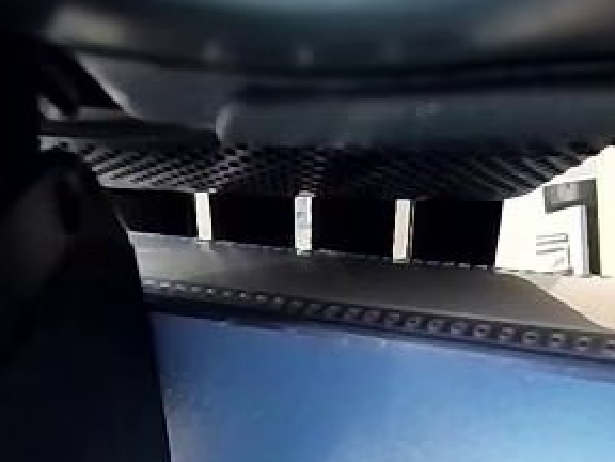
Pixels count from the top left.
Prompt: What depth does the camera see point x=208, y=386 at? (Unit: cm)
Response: 7.4 cm

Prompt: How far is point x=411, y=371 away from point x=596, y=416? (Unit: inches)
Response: 0.7 in

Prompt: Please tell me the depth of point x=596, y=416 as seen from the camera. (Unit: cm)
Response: 6.0 cm

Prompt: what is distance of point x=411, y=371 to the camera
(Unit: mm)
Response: 65 mm

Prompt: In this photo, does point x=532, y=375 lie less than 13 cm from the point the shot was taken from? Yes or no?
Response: Yes

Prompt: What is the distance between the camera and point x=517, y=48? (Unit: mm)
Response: 57 mm

